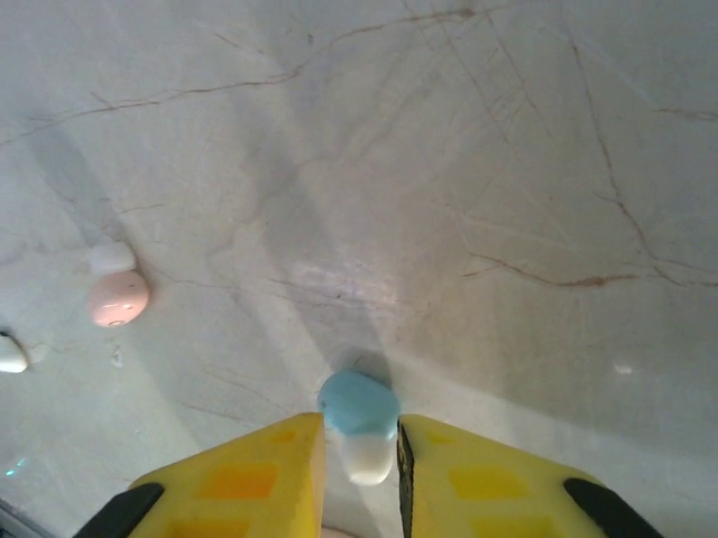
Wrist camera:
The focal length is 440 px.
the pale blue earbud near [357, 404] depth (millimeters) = 113
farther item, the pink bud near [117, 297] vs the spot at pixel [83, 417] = spot at pixel [83, 417]
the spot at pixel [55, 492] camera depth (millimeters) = 242
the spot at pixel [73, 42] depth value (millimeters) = 116
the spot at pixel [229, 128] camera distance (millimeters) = 105
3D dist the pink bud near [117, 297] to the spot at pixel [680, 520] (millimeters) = 151
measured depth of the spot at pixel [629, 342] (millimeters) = 84
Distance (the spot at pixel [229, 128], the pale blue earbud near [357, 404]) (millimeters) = 75
